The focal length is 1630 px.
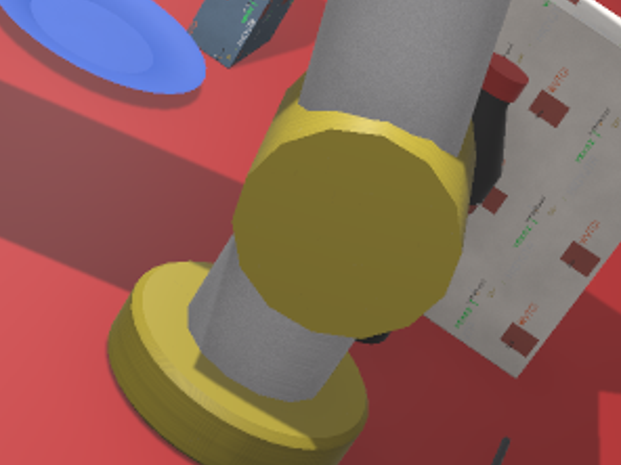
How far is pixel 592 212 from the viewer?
3.203 feet

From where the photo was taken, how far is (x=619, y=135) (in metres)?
0.956

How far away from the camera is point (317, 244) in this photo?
73.9 centimetres

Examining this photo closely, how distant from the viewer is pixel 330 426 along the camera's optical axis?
2.655 ft

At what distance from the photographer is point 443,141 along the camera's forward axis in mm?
740

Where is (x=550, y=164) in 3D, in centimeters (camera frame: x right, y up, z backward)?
(14.3, 4.1, -97.4)

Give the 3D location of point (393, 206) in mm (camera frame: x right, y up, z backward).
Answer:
(37, 12, -726)

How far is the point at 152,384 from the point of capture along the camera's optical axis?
0.785 meters

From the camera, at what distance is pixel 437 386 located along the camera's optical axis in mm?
970

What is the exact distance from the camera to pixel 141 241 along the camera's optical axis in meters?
0.926

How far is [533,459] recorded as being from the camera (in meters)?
0.960
